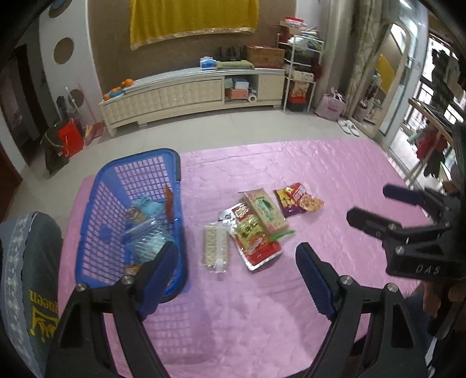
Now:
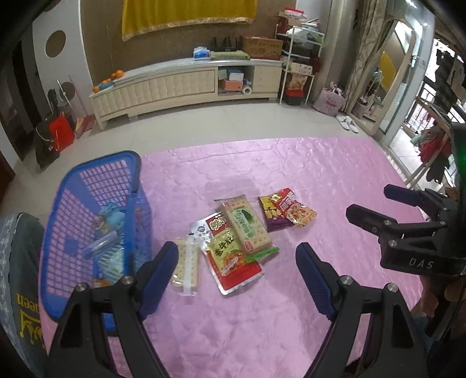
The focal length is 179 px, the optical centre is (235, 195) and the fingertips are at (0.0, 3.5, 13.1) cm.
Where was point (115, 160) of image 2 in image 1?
[151, 156]
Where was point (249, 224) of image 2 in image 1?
[269, 211]
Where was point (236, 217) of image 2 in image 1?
[258, 205]
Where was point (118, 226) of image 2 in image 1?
[154, 215]
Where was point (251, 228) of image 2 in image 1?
[271, 214]
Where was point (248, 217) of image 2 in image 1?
[268, 205]
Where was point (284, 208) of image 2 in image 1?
[297, 198]
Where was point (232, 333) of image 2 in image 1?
[259, 306]
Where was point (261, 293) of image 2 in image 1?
[283, 268]
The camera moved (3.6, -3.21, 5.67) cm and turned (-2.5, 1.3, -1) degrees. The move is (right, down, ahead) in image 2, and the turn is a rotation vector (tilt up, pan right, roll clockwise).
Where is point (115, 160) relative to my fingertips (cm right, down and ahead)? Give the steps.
Match in image 1: (151, 156)
Lens distortion: too large to triangulate
Depth ≈ 24.0 cm
Right of the camera ≈ -19.7 cm
Down from the camera ≈ -5.7 cm
Offset = (right, down, depth) − fingertips = (-19.7, -5.7, 24.0) − (0.0, 3.5, 13.1) = (-19.7, -9.2, 10.9) cm
Is that point where the fingertips would close? no
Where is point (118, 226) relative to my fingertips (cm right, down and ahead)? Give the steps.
Match in image 1: (154, 215)
Lens distortion: too large to triangulate
Depth ≈ 24.8 cm
Right of the camera ≈ -19.6 cm
Down from the camera ≈ 5.2 cm
Offset = (right, down, depth) − fingertips = (-19.6, 5.2, 24.8) − (0.0, 3.5, 13.1) = (-19.6, 1.7, 11.7) cm
Is that point where the fingertips would close? no
